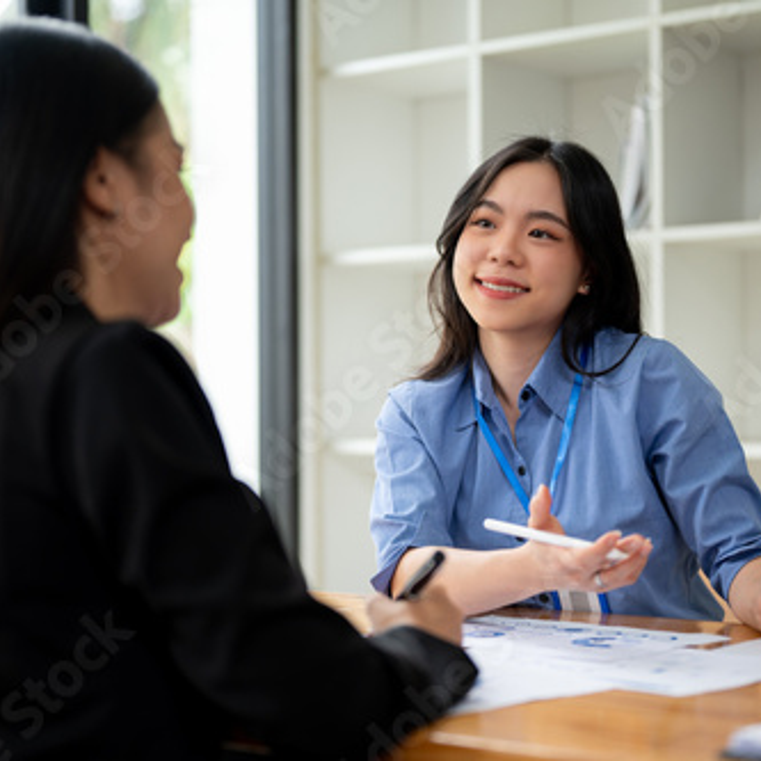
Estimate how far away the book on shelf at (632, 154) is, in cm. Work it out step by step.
Edge pixels: (637, 97), (636, 229)
Physical size ≈ 31.9 cm
Apparent size = √((637 - 636)² + (229 - 97)²) = 132 px
Focal length ≈ 1270 px
Depth = focal length × physical size / apparent size = 1270 × 31.9 / 132 = 306.9 cm
